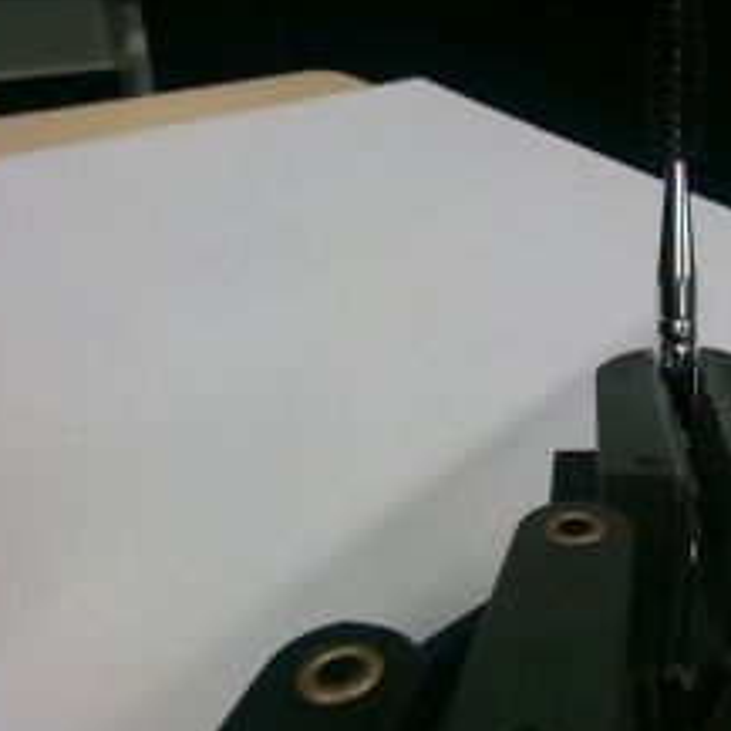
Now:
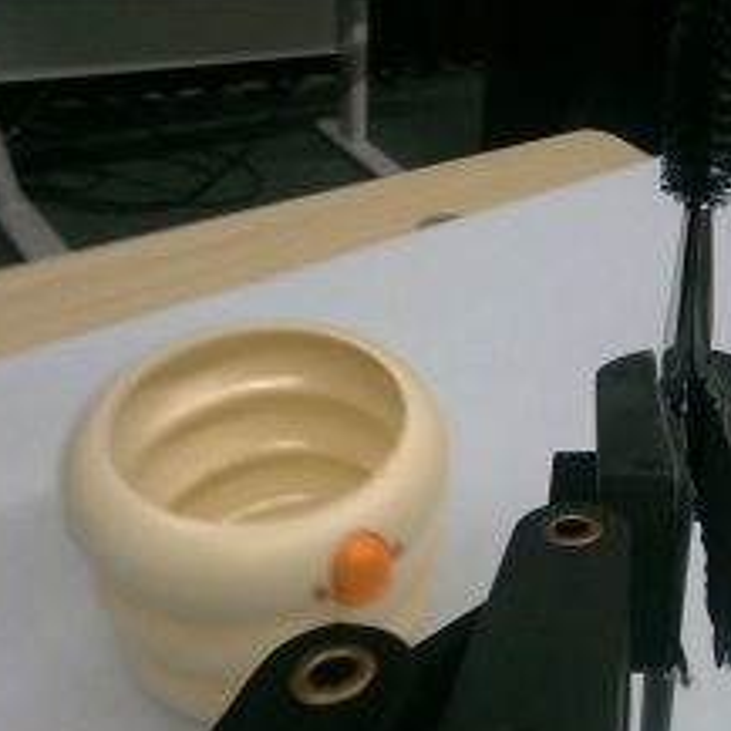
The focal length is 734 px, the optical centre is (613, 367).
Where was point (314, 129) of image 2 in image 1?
hidden
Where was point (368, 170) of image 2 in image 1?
hidden
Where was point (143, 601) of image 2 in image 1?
out of view
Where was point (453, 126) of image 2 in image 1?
hidden
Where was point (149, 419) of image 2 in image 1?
out of view
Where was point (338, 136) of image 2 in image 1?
hidden
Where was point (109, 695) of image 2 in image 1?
out of view
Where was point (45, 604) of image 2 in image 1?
out of view
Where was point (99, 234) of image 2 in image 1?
out of view
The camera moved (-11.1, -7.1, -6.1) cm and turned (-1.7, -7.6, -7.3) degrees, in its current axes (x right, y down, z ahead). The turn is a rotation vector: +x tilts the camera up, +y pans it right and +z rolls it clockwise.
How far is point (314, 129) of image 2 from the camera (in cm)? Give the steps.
Match in image 1: hidden, so can't triangulate
Estimated depth ≈ 191.1 cm
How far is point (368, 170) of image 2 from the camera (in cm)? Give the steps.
Match in image 1: hidden, so can't triangulate
Estimated depth ≈ 180.8 cm
